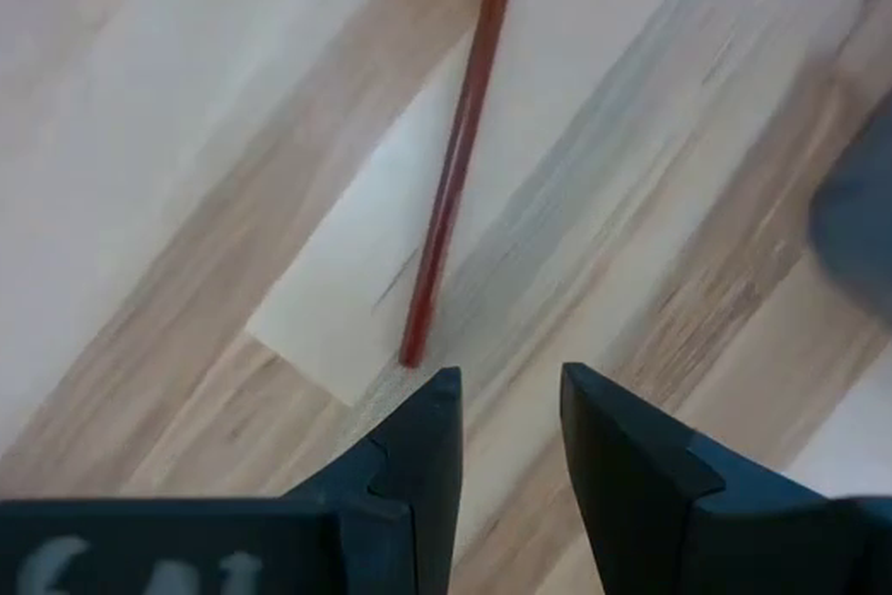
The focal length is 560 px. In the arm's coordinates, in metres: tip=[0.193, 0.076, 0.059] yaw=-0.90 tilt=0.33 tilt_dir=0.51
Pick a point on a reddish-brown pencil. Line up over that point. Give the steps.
Reddish-brown pencil: pixel (416, 330)
Where the gripper would land: (478, 346)
Offset right in the picture ≈ -0.021 m
Offset up in the picture ≈ 0.006 m
Picture right, in the arm's axes = (cos(yaw), sin(yaw)) = (cos(-0.90), sin(-0.90)) = (0.622, -0.783)
Picture up, in the arm's axes = (-sin(yaw), cos(yaw)) = (0.783, 0.622)
Move = offset right × picture right + offset up × picture up = -0.021 × (0.622, -0.783) + 0.006 × (0.783, 0.622) = (-0.008, 0.020) m
Target = tip + move = (0.193, 0.076) + (-0.008, 0.020) = (0.185, 0.096) m
Length of the move = √((-0.008)² + 0.020²) = 0.022 m
Lined up before moving (within 0.02 m)? 0.022 ≥ 0.02, so no
